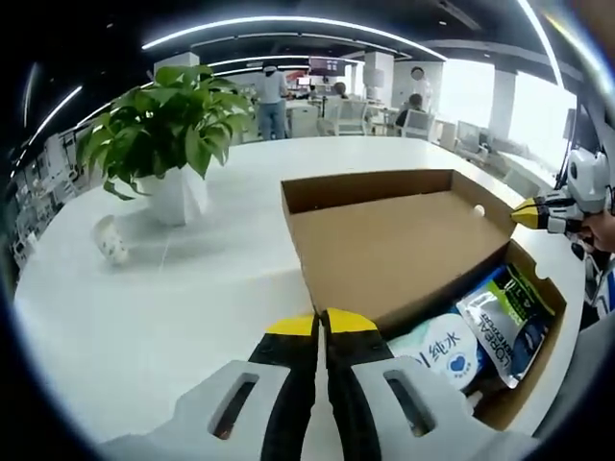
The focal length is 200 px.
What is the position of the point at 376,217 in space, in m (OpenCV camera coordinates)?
(0.070, -0.006, 0.232)

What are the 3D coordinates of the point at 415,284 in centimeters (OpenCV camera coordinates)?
(8.7, 5.4, 15.8)

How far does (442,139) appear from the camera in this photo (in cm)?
320.7

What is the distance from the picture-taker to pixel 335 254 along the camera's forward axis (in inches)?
7.43

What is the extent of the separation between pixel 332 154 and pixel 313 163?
0.408 feet

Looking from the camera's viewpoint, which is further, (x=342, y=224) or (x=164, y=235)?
(x=164, y=235)

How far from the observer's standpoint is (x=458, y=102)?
353.8cm

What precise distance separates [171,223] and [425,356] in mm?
465

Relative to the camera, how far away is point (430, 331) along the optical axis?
0.456 ft

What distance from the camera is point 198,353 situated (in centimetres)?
16.9

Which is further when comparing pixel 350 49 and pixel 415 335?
pixel 350 49

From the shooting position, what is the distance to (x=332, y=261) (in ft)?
0.600

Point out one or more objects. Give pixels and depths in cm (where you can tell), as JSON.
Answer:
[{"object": "blue heart", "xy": [458, 364], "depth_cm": 10.7}, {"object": "green band", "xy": [506, 302]}, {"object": "brown cardboard shoe box", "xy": [538, 288]}, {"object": "potted green plant", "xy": [169, 125], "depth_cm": 22.3}]

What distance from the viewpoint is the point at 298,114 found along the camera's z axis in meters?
2.771

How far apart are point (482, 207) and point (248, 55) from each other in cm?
669.9

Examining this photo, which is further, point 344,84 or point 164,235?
point 344,84

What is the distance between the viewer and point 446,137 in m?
3.115

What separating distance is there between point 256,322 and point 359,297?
5.32 inches
